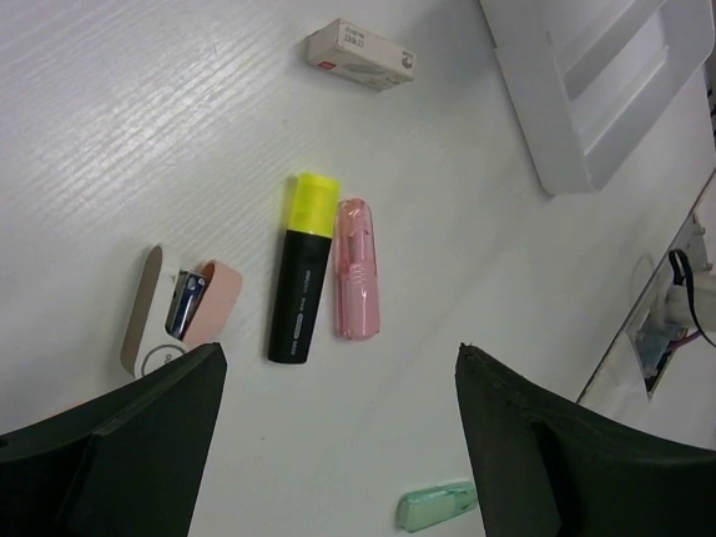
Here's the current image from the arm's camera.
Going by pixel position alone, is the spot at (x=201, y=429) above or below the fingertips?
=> below
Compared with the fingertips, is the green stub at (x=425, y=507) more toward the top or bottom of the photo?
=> bottom
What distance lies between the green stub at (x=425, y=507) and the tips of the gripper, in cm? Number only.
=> 25.6
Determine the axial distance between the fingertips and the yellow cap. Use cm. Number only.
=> 12.1
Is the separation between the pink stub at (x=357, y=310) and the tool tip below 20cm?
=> yes
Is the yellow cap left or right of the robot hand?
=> left
